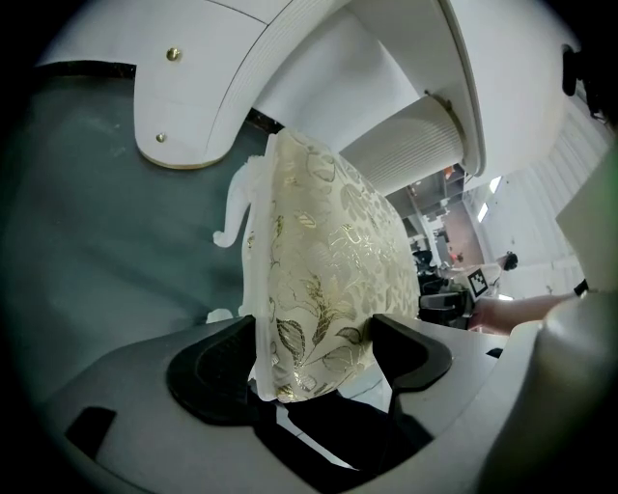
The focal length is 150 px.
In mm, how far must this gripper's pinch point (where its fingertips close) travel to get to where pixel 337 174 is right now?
128

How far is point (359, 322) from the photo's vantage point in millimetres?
106

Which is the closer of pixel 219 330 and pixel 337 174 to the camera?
pixel 219 330

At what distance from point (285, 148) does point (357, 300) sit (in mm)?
142

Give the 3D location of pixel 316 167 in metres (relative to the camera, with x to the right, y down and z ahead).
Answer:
(0.004, -0.070, 0.119)

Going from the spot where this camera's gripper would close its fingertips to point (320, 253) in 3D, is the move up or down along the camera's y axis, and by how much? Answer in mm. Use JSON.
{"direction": "up", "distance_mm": 49}

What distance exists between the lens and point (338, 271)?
10.6cm

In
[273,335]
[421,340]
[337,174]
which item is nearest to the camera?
[421,340]

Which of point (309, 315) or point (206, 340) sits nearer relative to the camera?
point (206, 340)

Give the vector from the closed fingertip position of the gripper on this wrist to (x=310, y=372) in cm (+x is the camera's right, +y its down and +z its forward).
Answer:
(-0.9, 3.1, -3.0)

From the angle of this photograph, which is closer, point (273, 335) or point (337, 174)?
point (273, 335)

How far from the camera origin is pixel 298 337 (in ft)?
0.266

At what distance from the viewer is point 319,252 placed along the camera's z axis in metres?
0.102

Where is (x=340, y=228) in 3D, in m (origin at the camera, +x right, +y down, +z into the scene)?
(0.024, -0.015, 0.118)

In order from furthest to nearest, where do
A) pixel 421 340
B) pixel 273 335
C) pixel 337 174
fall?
1. pixel 337 174
2. pixel 273 335
3. pixel 421 340

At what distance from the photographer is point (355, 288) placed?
11.1 centimetres

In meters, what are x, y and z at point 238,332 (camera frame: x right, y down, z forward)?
(-0.042, 0.050, 0.073)

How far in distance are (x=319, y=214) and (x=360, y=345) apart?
11.1 cm

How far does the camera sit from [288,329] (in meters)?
0.079

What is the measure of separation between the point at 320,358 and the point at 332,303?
1.57 inches

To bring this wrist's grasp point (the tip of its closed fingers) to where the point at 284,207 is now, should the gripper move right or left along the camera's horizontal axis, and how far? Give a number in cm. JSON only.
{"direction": "left", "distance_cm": 2.7}

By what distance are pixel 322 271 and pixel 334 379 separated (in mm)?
87

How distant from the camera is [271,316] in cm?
8.0

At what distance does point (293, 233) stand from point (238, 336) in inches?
2.88

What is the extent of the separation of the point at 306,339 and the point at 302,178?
0.384 ft

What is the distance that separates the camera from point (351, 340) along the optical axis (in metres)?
0.100

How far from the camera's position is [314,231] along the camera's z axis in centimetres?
10.3
